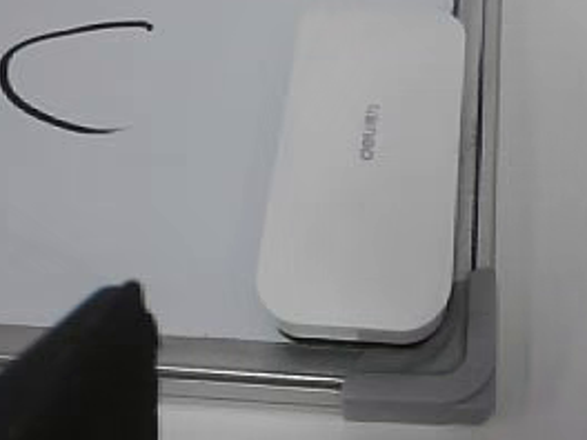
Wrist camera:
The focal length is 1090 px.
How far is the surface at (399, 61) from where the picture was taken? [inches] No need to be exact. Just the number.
16

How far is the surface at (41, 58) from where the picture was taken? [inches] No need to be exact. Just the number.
17

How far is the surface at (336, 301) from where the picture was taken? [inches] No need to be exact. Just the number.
14

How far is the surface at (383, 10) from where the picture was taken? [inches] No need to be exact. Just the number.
16

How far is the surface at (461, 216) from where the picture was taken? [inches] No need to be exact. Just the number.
15

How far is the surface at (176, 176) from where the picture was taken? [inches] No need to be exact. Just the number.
16

